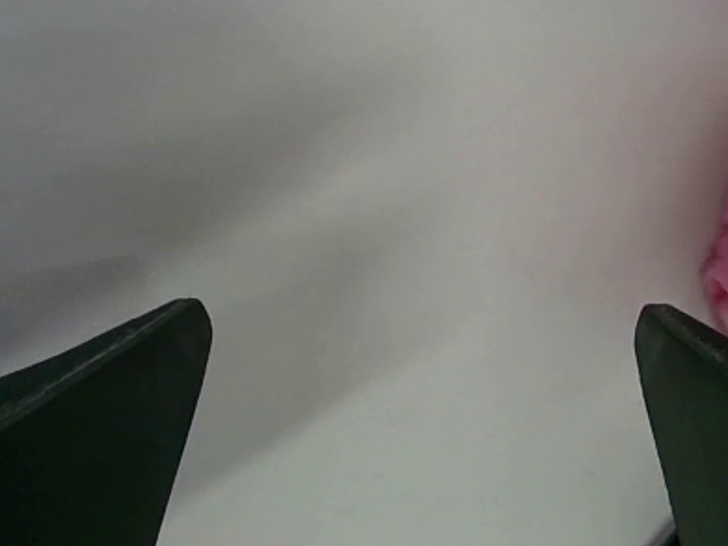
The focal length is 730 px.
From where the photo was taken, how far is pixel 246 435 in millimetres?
216

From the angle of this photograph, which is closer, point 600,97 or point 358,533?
point 358,533

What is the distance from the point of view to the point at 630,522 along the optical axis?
0.41 m

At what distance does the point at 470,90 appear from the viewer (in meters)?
0.24

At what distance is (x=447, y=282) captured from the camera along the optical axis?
0.834 feet

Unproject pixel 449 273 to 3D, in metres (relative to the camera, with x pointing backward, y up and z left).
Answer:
(-0.254, 0.000, -0.030)

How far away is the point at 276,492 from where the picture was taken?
0.749 ft

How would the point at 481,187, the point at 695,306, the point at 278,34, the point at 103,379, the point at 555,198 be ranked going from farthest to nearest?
the point at 695,306 → the point at 555,198 → the point at 481,187 → the point at 278,34 → the point at 103,379

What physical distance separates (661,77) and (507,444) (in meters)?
0.18

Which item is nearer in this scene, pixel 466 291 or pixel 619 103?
pixel 466 291

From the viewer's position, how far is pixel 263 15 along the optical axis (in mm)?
184

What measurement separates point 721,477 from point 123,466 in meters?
0.09

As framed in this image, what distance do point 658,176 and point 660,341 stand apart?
9.07 inches

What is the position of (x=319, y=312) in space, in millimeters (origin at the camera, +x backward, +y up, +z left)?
(-221, -11, 13)

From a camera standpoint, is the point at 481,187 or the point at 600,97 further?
the point at 600,97

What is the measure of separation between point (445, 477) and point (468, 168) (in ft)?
0.39

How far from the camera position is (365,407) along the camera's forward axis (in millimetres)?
244

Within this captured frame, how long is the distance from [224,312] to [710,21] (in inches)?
10.88

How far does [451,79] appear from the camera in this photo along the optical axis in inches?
9.10

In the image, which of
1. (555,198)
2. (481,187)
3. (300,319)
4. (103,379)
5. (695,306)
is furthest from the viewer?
(695,306)

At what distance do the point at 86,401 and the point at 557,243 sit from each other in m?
0.22

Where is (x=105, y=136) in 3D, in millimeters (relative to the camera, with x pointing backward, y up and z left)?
(-168, 30, 57)

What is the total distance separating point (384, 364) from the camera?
0.24 meters
